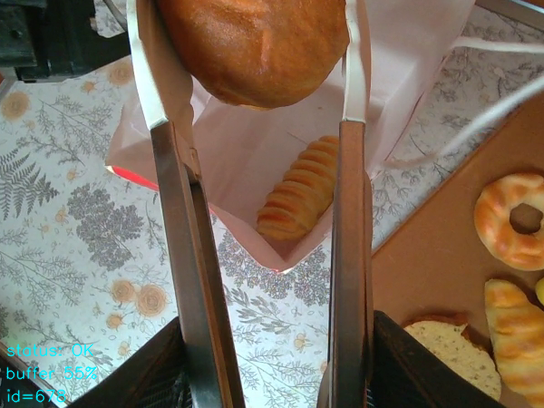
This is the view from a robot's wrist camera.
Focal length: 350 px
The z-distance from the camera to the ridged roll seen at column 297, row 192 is 38.1 centimeters.
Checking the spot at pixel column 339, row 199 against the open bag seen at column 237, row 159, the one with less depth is the spot at pixel column 339, row 199.
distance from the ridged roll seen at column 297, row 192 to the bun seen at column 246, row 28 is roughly 27.2 centimeters
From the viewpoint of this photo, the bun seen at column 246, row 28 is 11.6 centimeters away.
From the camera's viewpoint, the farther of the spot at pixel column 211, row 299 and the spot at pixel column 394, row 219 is the spot at pixel column 394, row 219.
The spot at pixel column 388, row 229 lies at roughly 41.7 centimeters from the camera.
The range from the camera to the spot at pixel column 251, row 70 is 12.2 centimeters.
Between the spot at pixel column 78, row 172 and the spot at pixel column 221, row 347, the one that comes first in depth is the spot at pixel column 221, row 347.
